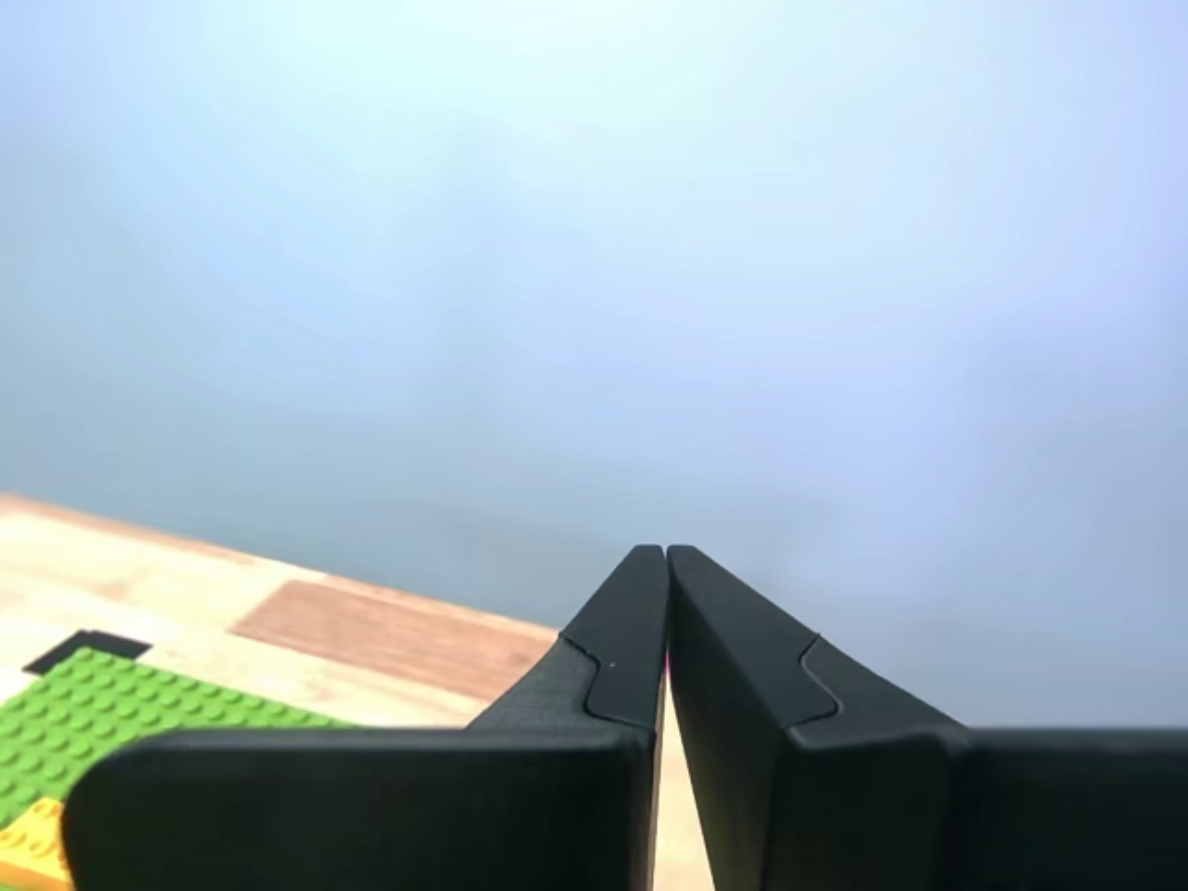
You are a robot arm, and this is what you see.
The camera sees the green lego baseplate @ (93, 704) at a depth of 45.8 cm.
